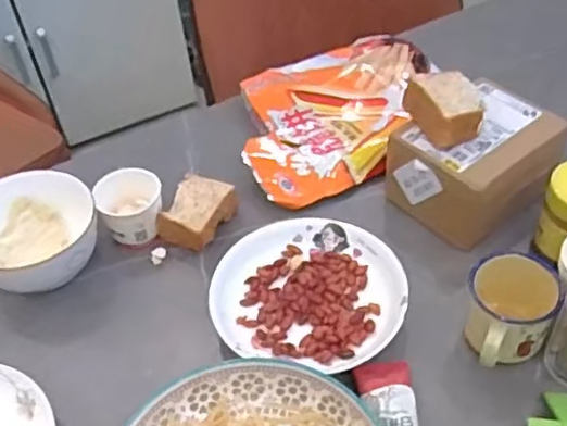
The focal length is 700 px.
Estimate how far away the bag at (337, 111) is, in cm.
83.3
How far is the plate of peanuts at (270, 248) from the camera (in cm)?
66.0
